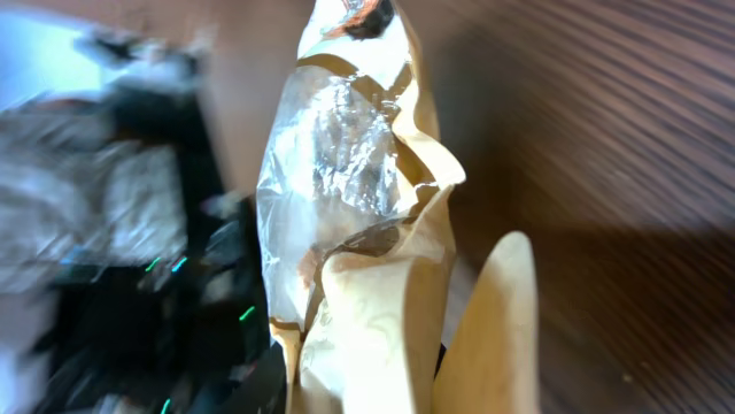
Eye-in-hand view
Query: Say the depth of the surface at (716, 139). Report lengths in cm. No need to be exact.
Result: 9 cm.
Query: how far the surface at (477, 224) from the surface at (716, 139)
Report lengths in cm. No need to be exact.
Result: 8 cm.
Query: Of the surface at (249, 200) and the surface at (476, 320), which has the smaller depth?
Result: The surface at (476, 320).
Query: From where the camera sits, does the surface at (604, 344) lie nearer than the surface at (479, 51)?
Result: Yes.
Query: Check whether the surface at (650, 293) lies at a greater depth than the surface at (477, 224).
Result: No.
